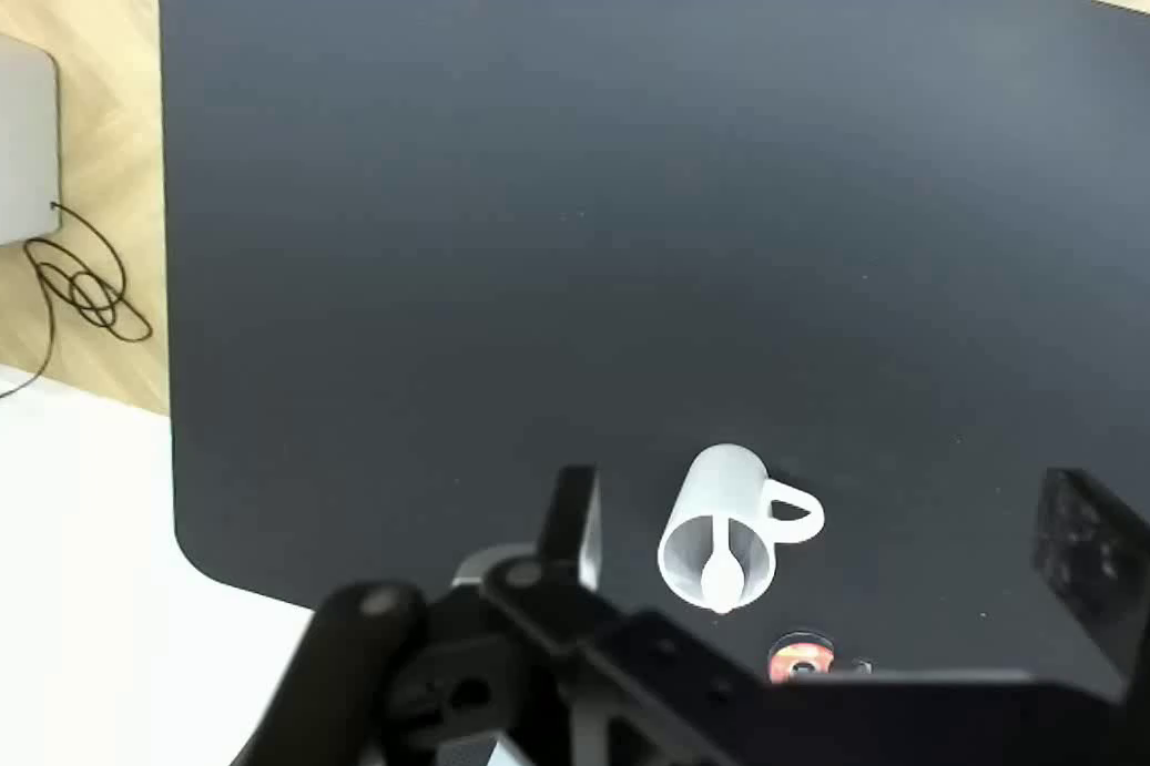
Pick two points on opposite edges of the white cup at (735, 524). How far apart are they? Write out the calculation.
Physical size ≈ 11.9 cm
Opposite edges: (682, 598), (768, 479)
Size in the image = √((768 - 682)² + (598 - 479)²) = 147 px
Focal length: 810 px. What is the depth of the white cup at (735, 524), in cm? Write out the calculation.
Depth = focal length · physical size / size in the image = 810 · 11.9 / 147 = 65.6 cm
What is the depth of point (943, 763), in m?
0.08
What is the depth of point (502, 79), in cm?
61.2
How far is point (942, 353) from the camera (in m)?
0.64
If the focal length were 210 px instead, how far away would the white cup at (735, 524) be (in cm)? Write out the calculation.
Depth = focal length · physical size / size in the image = 210 · 11.9 / 147 = 17.0 cm
